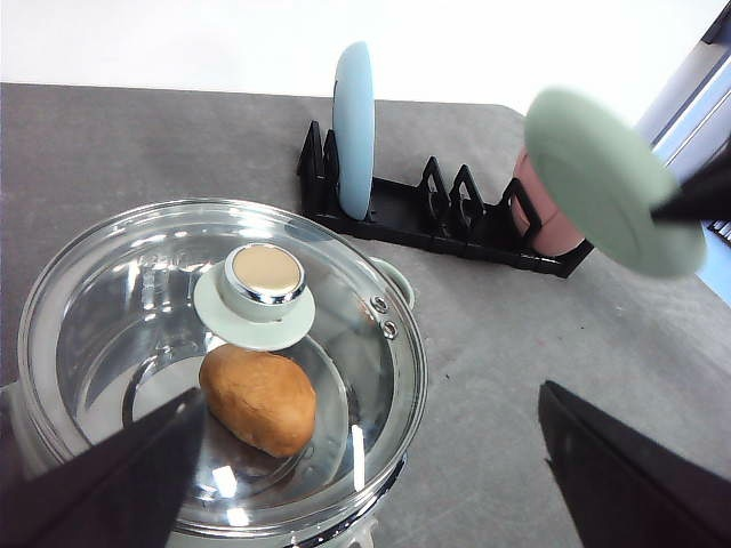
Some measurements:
(1) What's your best estimate of how long the pale mint-green round plate seen at (597, 168) is?
Solution: 6.4 inches
(2) How far back from the lens is the pale mint-green round plate seen at (597, 168)?
Solution: 13.6 inches
(3) In the actual world, the pale mint-green round plate seen at (597, 168) is how far from the lid seen at (115, 341)?
Solution: 14.0 inches
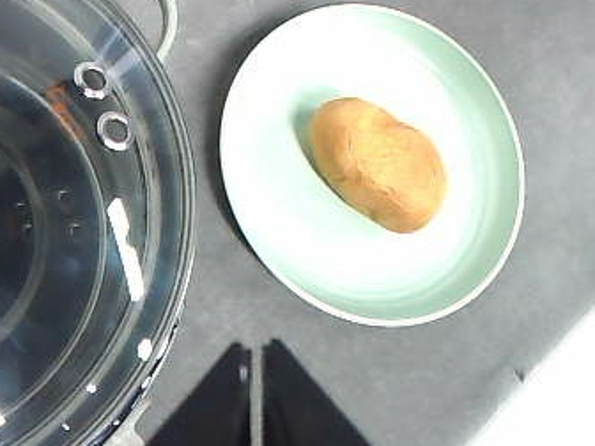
(4) What's your best estimate of how long the potato is?
Solution: 3.5 inches
(5) How far back from the lens is the green plate?
Solution: 19.4 inches
(6) In the actual world, the green plate seen at (363, 273) is how far from the potato seen at (383, 167)?
Solution: 2.9 inches
